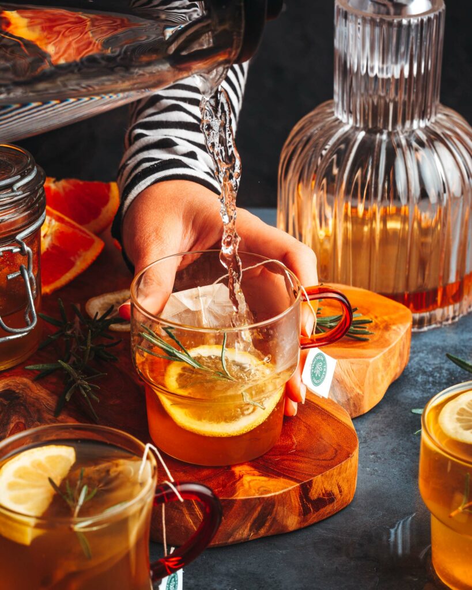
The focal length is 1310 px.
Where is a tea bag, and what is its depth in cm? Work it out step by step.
Position in the image: (205, 309)
Endpoints: (165, 305), (250, 312)
Size in pixels = √((250 - 165)² + (312 - 305)²) = 85 px
Actual size ≈ 4.5 cm
Depth = focal length × actual size / size in pixels = 1310 × 4.5 / 85 = 69.4 cm
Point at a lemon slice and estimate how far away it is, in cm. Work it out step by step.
Position in the image: (234, 391)
Endpoints: (157, 394), (282, 391)
Size in pixels = √((282 - 157)² + (394 - 391)²) = 125 px
Actual size ≈ 6.2 cm
Depth = focal length × actual size / size in pixels = 1310 × 6.2 / 125 = 65.0 cm
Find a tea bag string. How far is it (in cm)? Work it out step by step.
Position in the image: (167, 481)
Endpoints: (149, 442), (166, 556)
Size in pixels = √((166 - 149)² + (556 - 442)²) = 115 px
Actual size ≈ 4.8 cm
Depth = focal length × actual size / size in pixels = 1310 × 4.8 / 115 = 54.7 cm
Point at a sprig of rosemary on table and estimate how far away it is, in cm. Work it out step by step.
Position in the image: (78, 353)
Endpoints: (57, 415), (78, 307)
Size in pixels = √((78 - 57)² + (415 - 307)²) = 110 px
Actual size ≈ 6.2 cm
Depth = focal length × actual size / size in pixels = 1310 × 6.2 / 110 = 73.8 cm
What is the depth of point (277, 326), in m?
0.636
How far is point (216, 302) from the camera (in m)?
0.692
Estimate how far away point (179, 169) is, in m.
0.823
